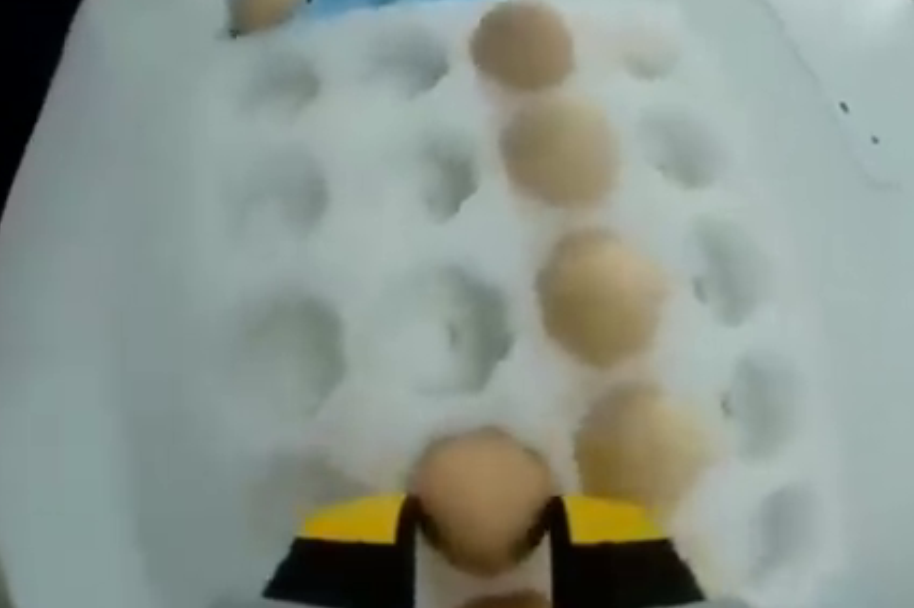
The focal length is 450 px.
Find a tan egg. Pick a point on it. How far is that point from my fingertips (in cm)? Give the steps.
Where the fingertips would meet: at (520, 469), depth: about 12.8 cm
Tan egg: at (598, 288), depth: about 12.8 cm
Forward = object depth - fingertip depth = 12.8 - 12.8 = 0.0 cm
Right of the fingertips: about 2.2 cm
Down from the fingertips: about -5.4 cm
Straight-line distance = sqrt(forward^2 + right^2 + down^2) = sqrt(0.0^2 + 2.2^2 + (-5.4)^2) = 5.8 cm
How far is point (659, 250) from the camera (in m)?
0.143
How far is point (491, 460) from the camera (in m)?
0.112
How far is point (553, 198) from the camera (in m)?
0.142
